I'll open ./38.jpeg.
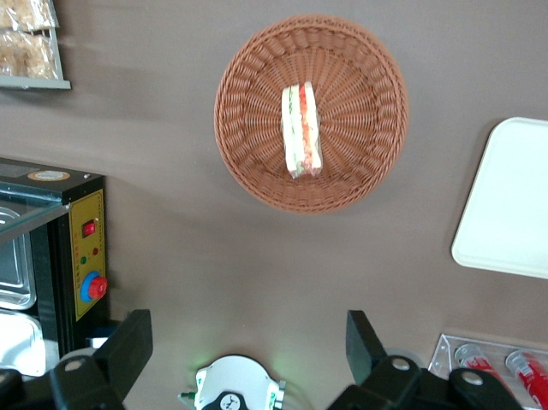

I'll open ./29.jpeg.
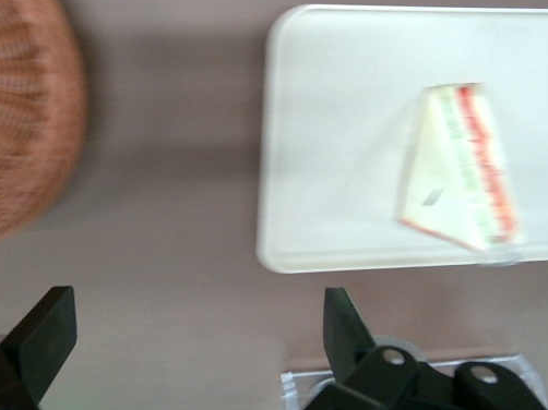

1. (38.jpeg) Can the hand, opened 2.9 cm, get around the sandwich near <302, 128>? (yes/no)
no
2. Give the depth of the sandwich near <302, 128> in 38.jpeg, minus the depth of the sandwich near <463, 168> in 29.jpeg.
13.1 cm
